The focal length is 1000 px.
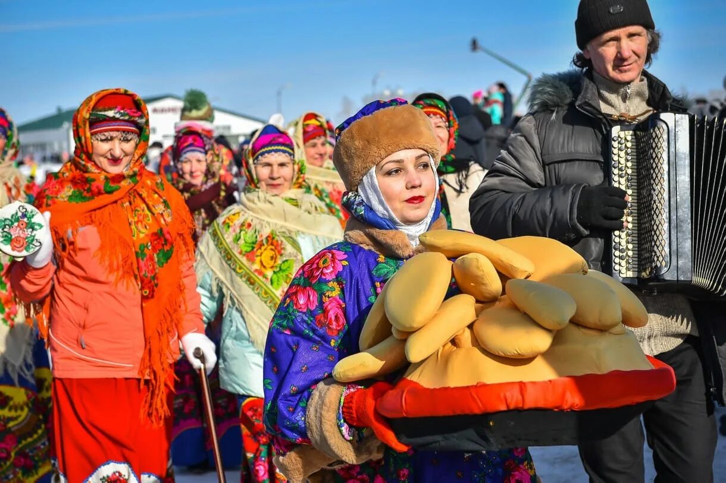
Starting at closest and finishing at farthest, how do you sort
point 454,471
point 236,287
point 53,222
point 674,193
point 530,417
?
point 530,417 < point 454,471 < point 674,193 < point 53,222 < point 236,287

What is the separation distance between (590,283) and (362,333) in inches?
21.6

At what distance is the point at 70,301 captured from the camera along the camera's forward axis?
14.7 ft

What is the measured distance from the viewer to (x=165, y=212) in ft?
15.7

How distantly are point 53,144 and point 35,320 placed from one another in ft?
147

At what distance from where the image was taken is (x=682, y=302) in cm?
348

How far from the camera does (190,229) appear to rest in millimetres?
4898

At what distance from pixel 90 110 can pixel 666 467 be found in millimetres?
2923

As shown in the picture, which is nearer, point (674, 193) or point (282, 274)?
point (674, 193)

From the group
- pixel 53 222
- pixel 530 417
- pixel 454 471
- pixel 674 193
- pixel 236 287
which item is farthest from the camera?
pixel 236 287

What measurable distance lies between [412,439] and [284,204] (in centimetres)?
351

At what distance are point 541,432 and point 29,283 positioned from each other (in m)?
2.98

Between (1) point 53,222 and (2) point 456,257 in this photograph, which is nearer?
(2) point 456,257

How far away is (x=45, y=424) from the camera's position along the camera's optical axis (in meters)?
5.39

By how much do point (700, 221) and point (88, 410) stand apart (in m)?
2.73

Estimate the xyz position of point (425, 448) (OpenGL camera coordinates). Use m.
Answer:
(0.13, -0.44, -2.14)

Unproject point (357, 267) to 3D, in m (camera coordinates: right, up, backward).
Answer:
(-0.01, -0.07, -2.65)

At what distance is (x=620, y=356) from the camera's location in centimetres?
206

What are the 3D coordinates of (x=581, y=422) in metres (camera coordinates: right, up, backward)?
(0.45, -0.37, -2.03)

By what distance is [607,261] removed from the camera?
134 inches

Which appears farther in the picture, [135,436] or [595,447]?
[135,436]

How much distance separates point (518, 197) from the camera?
11.5 ft

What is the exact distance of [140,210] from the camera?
470 centimetres
